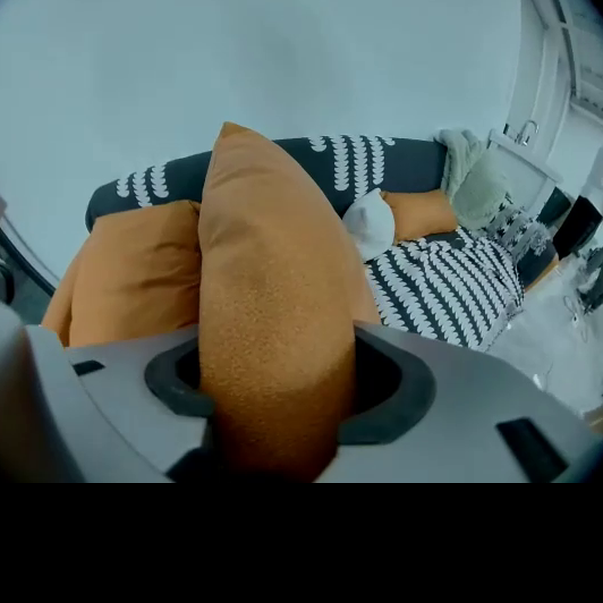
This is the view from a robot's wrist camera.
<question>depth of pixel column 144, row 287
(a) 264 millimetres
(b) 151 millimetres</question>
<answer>(a)</answer>
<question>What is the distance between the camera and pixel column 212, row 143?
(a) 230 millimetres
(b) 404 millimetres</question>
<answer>(b)</answer>
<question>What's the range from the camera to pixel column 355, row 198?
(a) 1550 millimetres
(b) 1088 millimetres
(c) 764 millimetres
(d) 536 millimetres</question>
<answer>(d)</answer>
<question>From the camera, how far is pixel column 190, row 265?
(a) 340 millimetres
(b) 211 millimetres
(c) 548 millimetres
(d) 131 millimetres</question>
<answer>(a)</answer>
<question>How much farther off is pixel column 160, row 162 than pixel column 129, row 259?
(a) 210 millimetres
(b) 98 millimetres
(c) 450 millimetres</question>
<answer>(b)</answer>
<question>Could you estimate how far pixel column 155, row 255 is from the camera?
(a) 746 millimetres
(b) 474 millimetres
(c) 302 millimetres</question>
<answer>(c)</answer>
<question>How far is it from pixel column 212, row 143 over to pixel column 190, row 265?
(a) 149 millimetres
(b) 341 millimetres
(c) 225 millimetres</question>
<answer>(b)</answer>
